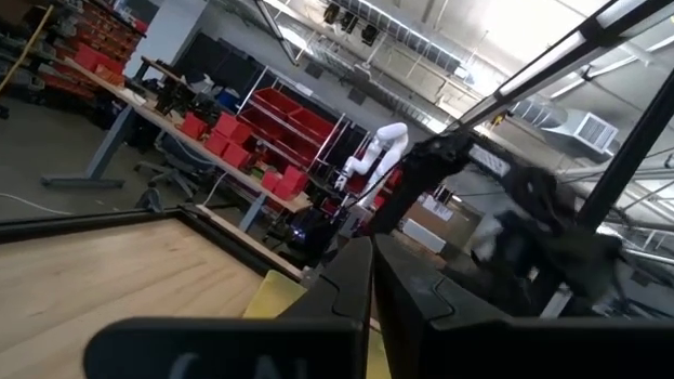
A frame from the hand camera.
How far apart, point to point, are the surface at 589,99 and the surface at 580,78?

Around 273 millimeters, point to point.

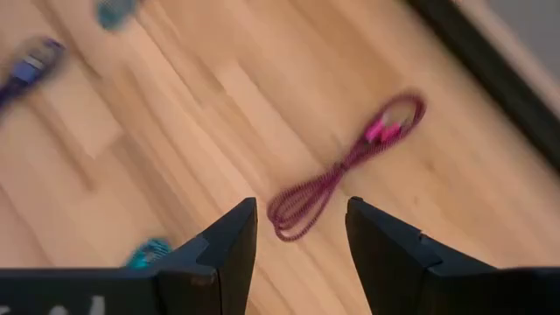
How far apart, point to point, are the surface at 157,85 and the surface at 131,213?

Around 116 millimeters, point to point.

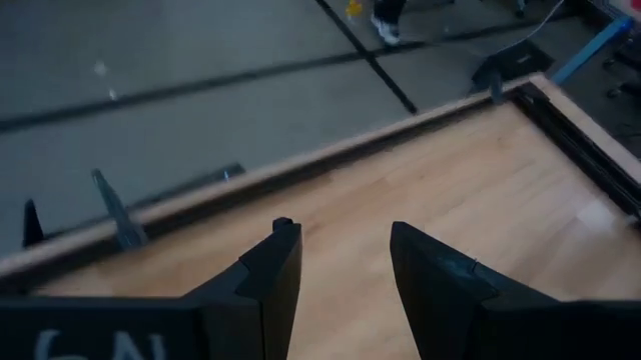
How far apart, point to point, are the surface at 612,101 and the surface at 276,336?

Around 3420 millimeters, point to point.

